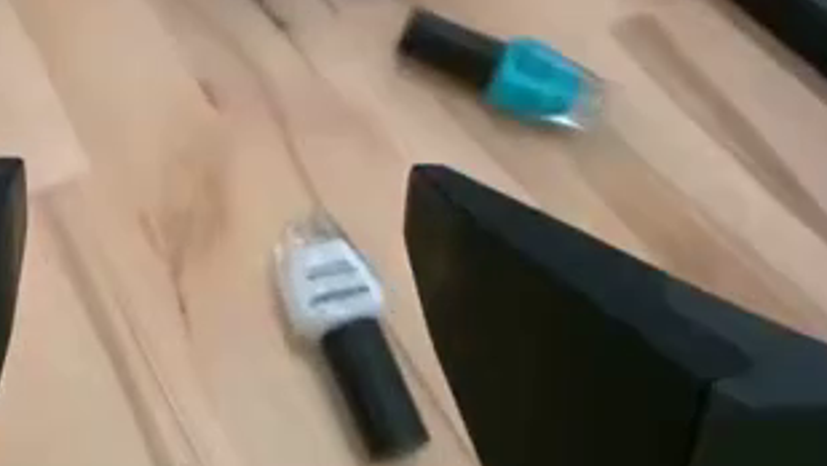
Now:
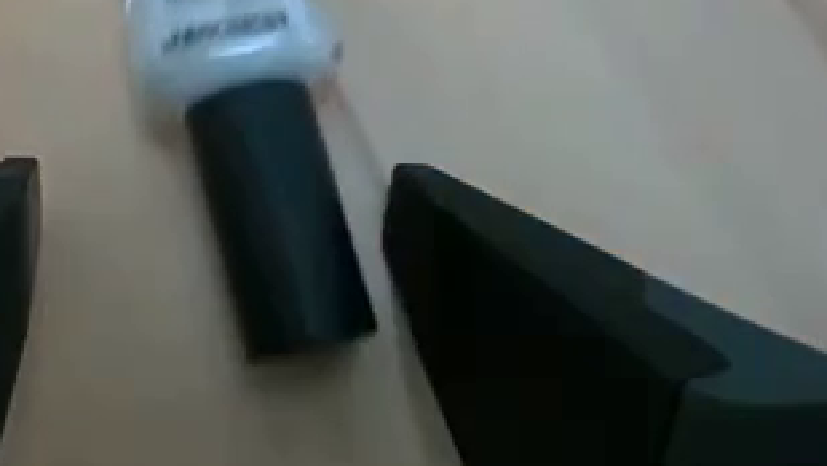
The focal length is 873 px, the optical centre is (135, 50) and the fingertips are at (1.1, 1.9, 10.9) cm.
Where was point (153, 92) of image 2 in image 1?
[303, 328]
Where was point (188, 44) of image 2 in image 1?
[322, 302]
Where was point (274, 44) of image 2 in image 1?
[363, 301]
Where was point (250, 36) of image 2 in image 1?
[351, 297]
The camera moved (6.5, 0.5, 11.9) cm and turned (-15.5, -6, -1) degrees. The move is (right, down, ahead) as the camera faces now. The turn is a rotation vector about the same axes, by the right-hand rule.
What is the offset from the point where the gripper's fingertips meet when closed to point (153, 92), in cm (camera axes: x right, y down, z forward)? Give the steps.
Same point in image 1: (303, 328)
Lens distortion: small
With the camera's turn undone = (303, 328) rotated by (15.5, 6, 1) degrees = (387, 90)
Disparity in x = 387 - 153 = 234 px
Pixels from centre = 387 - 135 = 252 px
Depth = (focal length * move right - pixels from centre * move ahead) / disparity = (873 * 6.5 - 252 * 11.9) / 234 = (5674.5 - 2998.8) / 234 = 2675.7 / 234 = 11.4 cm
Right of the camera = (x - centre x) * depth / focal length = (153 - 135) * 11.4 / 873 = 0.2 cm
Down from the camera = (y - centre y) * depth / focal length = (92 - 50) * 11.4 / 873 = 0.5 cm
Offset = (right, down, depth) - fingertips = (0.2, 0.5, 11.4) - (1.1, 1.9, 10.9) = (-0.9, -1.4, 0.5) cm
Would the fingertips close on that exact spot? maybe
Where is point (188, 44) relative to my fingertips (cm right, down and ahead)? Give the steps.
Same point in image 1: (322, 302)
Lens distortion: small
With the camera's turn undone = (322, 302) rotated by (15.5, 6, 1) degrees = (409, 66)
Disparity in x = 409 - 188 = 221 px
Pixels from centre = 409 - 135 = 274 px
Depth = (focal length * move right - pixels from centre * move ahead) / disparity = (873 * 6.5 - 274 * 11.9) / 221 = (5674.5 - 3260.6) / 221 = 2413.9 / 221 = 10.9 cm
Right of the camera = (x - centre x) * depth / focal length = (188 - 135) * 10.9 / 873 = 0.7 cm
Down from the camera = (y - centre y) * depth / focal length = (44 - 50) * 10.9 / 873 = -0.1 cm
Offset = (right, down, depth) - fingertips = (0.7, -0.1, 10.9) - (1.1, 1.9, 10.9) = (-0.4, -2.0, 0.0) cm
Would the fingertips close on that exact spot? no
